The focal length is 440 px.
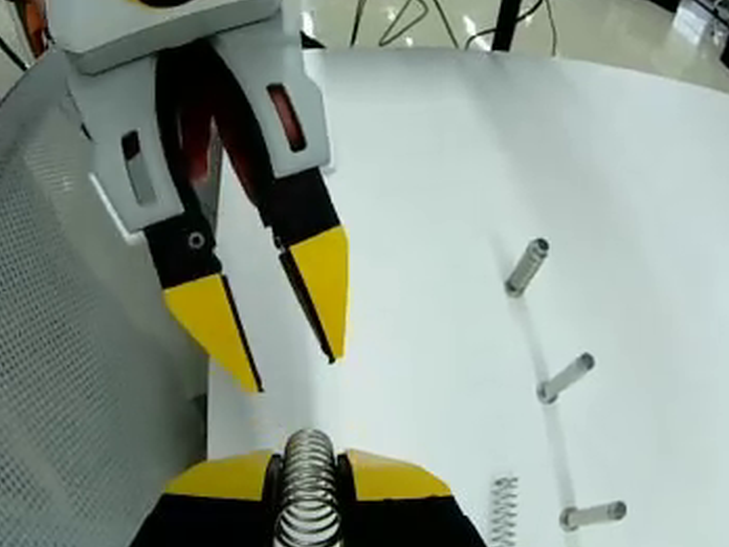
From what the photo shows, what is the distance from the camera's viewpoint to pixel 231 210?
36.2 cm

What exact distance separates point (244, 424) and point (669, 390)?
1.086 feet

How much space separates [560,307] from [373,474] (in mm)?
281

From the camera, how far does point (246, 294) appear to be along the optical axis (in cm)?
31.7

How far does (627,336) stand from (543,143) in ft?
0.750

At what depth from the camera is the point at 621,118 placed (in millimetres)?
502

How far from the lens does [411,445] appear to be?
26.6 centimetres

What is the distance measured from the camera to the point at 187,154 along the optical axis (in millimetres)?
165

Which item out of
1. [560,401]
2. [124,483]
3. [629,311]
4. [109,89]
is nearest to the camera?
[109,89]

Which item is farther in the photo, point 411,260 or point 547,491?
point 411,260

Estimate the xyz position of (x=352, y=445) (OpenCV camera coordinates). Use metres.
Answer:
(-0.005, 0.107, 0.263)

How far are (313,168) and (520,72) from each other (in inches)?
19.95

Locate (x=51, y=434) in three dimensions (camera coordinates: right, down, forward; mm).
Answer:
(-161, 88, 180)

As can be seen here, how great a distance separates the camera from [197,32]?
124 millimetres

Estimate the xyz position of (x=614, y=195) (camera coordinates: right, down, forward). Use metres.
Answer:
(0.267, -0.078, 0.411)

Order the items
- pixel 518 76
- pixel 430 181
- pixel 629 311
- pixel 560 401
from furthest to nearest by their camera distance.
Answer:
pixel 518 76 > pixel 430 181 > pixel 629 311 > pixel 560 401

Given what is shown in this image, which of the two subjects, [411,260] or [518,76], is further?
[518,76]

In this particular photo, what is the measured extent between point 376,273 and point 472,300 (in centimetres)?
7.6

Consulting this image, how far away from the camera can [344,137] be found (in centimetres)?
42.2

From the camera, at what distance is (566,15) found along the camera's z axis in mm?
2588

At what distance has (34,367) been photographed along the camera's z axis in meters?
0.190

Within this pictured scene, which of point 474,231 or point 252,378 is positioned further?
point 474,231

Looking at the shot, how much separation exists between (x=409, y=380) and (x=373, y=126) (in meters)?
0.264
